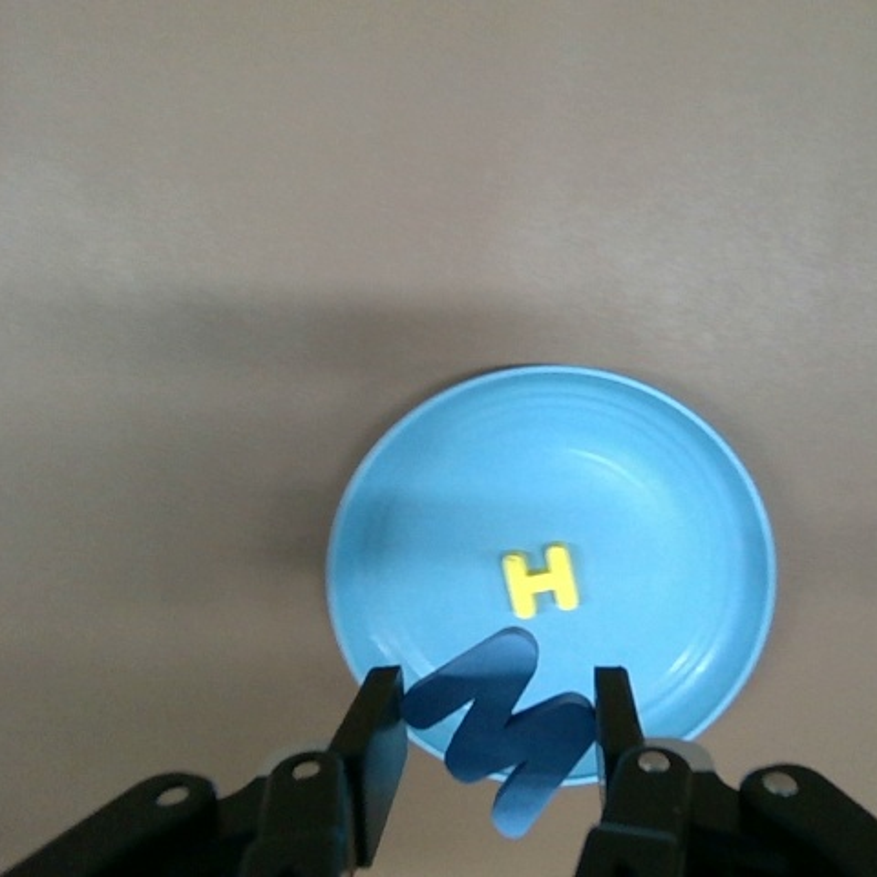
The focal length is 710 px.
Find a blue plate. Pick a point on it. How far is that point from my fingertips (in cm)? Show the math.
Where the fingertips would meet: pixel (498, 698), depth ≈ 16.4 cm
Blue plate: pixel (523, 461), depth ≈ 32.2 cm
Forward = object depth − fingertip depth = 32.2 − 16.4 = 15.8 cm
Right of the fingertips ≈ 0.1 cm
Down from the fingertips ≈ -5.1 cm
Total distance = √(forward² + right² + down²) = √(15.8² + 0.1² + (-5.1)²) = 16.6 cm
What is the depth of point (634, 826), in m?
0.096
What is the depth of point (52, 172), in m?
0.307
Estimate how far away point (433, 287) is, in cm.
31.5
